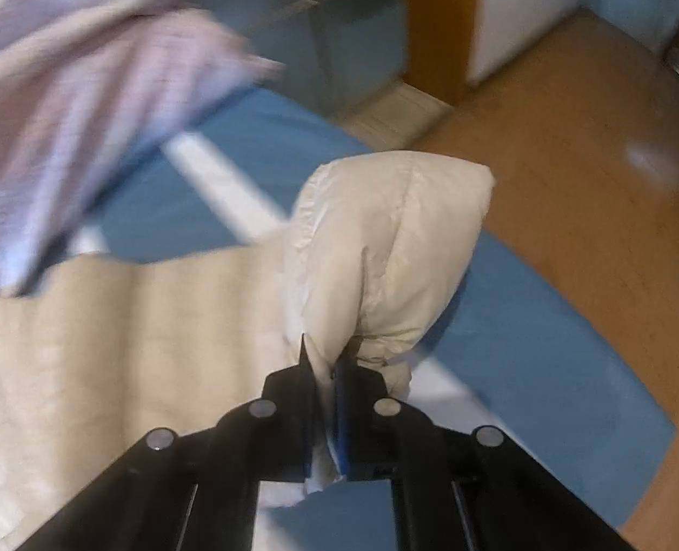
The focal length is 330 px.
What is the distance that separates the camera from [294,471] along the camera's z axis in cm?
6.4

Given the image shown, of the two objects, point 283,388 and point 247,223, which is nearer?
point 283,388

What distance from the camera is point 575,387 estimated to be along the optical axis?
12.7 cm

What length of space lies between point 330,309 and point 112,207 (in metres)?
0.215

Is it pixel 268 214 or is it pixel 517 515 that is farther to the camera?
pixel 268 214

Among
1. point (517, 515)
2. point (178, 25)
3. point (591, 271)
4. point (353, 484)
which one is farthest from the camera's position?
point (591, 271)

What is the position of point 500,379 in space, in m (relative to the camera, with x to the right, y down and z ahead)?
(0.075, 0.049, 0.136)

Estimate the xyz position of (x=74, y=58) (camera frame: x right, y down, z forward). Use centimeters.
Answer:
(-19.1, -15.7, 14.3)

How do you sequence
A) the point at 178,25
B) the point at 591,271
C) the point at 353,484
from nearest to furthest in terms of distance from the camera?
the point at 353,484 → the point at 178,25 → the point at 591,271

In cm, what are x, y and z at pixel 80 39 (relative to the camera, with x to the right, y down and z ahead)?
(-19.0, -17.3, 14.0)

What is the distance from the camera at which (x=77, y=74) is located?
0.490ft

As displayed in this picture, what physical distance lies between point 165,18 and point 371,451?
30.0cm

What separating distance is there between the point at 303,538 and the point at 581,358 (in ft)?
0.521

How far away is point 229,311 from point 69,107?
19.9 centimetres

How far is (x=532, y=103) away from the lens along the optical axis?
997 mm

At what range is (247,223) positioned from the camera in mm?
187

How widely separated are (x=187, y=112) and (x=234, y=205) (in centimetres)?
11.8

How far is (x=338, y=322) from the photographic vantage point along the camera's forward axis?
4.19 inches

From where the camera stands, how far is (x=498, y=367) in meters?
0.139

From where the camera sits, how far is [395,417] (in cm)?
7.3

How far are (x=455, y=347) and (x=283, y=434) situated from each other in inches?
3.93

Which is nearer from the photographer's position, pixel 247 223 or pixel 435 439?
pixel 435 439

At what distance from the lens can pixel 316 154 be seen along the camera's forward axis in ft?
0.661
